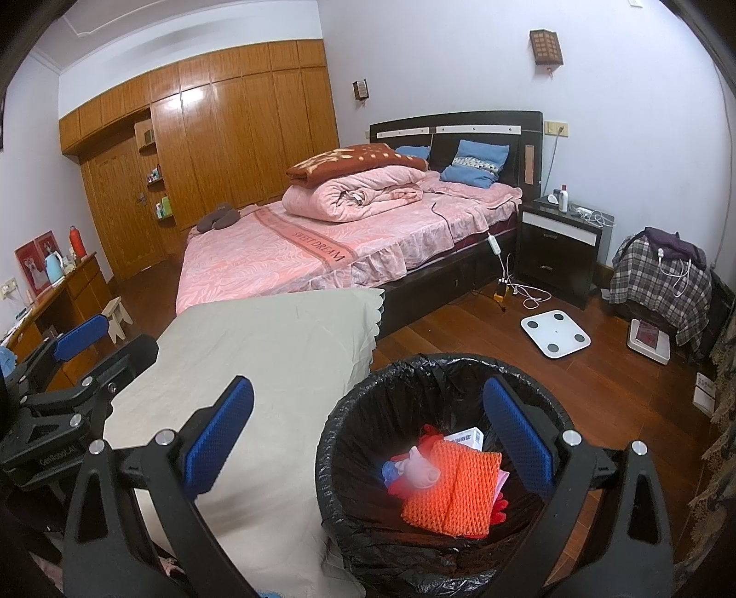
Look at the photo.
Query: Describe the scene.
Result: This is a bedroom with a wooden floor, wooden wardrobes and a bed with pink bedding and folded quilts. A black nightstand stands beside the bed, and a white scale lies on the floor nearby. In the foreground, black gripper jaws with blue pads are over a bin lined with a black bag, which holds orange mesh and other items.
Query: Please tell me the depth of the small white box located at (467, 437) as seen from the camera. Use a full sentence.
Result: The small white box located at (467, 437) sits 41.8 cm from the camera.
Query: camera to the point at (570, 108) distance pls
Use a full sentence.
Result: In this image, the depth of the point at (570, 108) is roughly 102.0 cm.
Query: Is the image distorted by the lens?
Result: Yes, it has a wide-angle fisheye look, with curved lines and dark corners.
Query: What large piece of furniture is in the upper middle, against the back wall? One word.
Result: Bed
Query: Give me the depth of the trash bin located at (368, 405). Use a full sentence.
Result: The depth at the trash bin located at (368, 405) is 37.7 cm.
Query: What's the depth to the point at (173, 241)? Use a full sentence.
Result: The estimated depth of the point at (173, 241) from the camera is 287.5 cm.
